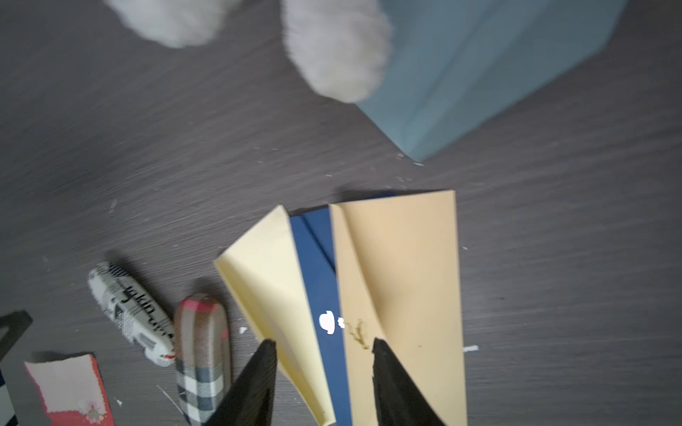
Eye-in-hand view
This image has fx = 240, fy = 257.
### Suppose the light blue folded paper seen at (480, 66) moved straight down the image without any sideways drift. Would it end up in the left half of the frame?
no

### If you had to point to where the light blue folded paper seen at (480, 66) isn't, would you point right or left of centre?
left

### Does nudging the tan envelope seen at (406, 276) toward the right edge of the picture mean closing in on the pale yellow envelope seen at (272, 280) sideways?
no

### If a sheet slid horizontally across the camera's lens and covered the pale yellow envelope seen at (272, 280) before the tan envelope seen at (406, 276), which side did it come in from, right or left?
left

